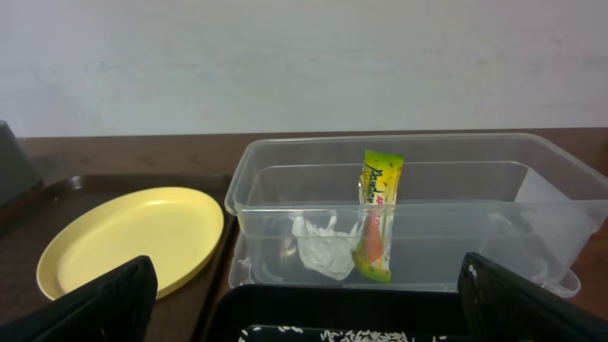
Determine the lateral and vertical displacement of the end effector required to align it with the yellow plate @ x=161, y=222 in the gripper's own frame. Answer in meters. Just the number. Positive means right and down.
-0.175, 0.148
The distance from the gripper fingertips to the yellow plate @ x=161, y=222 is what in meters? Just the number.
0.337
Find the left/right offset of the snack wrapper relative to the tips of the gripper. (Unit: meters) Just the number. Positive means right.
0.080
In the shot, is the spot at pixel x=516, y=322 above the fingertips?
no
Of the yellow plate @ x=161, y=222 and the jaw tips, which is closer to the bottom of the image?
the jaw tips
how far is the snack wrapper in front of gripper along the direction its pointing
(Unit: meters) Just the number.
0.218
